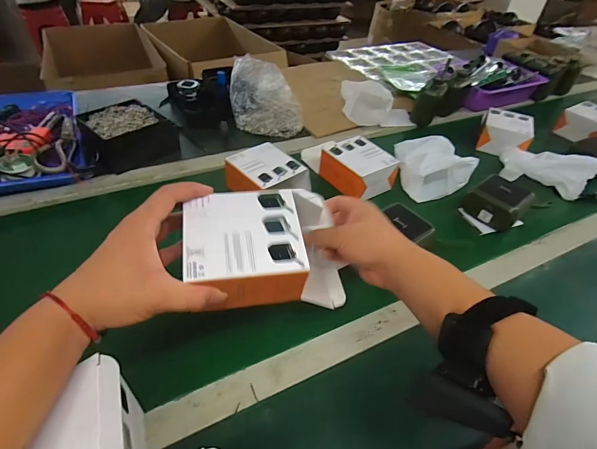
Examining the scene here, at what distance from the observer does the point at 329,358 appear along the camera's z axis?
40.2cm

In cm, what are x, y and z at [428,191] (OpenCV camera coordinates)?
(25.2, -6.3, 67.0)

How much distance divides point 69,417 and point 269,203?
0.23 meters

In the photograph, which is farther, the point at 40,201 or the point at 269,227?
the point at 40,201

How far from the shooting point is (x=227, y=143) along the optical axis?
791 millimetres

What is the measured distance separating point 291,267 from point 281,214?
0.196 feet

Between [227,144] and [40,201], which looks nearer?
[40,201]

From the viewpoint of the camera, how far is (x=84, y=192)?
1.963ft

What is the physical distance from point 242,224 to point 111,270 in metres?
0.12

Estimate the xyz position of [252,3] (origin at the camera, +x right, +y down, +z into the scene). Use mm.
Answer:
(-301, -1433, 2250)

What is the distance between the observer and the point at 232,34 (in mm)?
1775

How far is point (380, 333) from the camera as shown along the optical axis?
0.44 m

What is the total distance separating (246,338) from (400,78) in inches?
35.01

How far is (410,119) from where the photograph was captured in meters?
0.89

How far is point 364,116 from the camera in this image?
2.831 ft

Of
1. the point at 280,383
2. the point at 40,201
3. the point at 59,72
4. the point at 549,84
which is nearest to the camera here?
the point at 280,383

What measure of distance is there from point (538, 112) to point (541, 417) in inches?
44.94

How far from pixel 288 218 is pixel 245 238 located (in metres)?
0.05

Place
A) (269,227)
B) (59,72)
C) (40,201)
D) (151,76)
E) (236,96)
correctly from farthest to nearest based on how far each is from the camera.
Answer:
(59,72), (151,76), (236,96), (40,201), (269,227)

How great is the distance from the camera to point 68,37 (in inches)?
59.26

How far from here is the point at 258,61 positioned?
0.82 metres

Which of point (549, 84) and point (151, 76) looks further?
point (151, 76)

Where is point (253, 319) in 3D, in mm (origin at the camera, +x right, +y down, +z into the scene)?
(-60, 126, 460)
